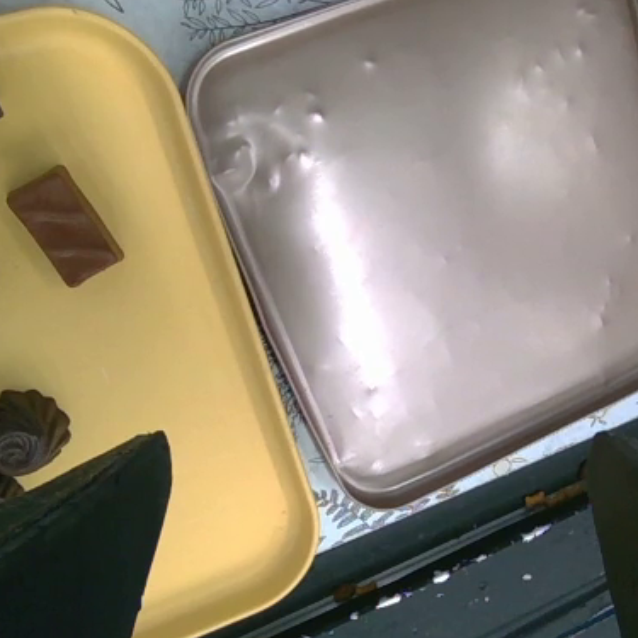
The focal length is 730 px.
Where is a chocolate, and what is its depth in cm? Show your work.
Location: (56, 213)
Opposite edges: (33, 181), (97, 272)
Apparent size = sqrt((97 - 33)^2 + (272 - 181)^2) = 111 px
Actual size ≈ 3.4 cm
Distance from the camera = focal length * actual size / apparent size = 730 * 3.4 / 111 = 22.4 cm
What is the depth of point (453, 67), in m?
0.272
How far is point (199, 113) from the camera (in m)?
0.249
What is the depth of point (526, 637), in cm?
34.6
